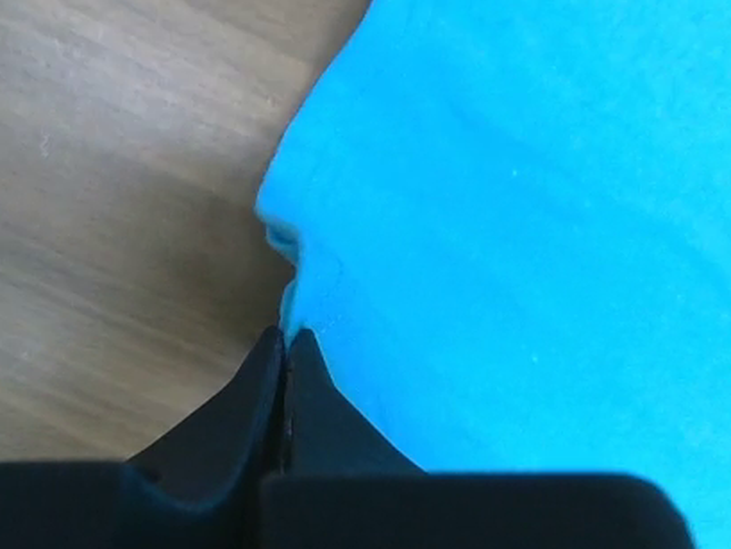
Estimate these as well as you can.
Question: Next, the distance between the turquoise t-shirt seen at (599, 143) and the point at (490, 288).
Answer: 5cm

Question: Camera distance of the turquoise t-shirt seen at (599, 143)?
A. 8cm
B. 13cm
C. 34cm
D. 21cm
Answer: D

Question: Which of the point at (451, 371) or the point at (42, 279) is the shorter distance from the camera?
A. the point at (451, 371)
B. the point at (42, 279)
Answer: B

Question: From the camera, how far is the point at (233, 127)?
A. 10cm
B. 18cm
Answer: B

Question: Which is the far one, the point at (681, 433) or the point at (43, 310)?
A. the point at (681, 433)
B. the point at (43, 310)
Answer: A

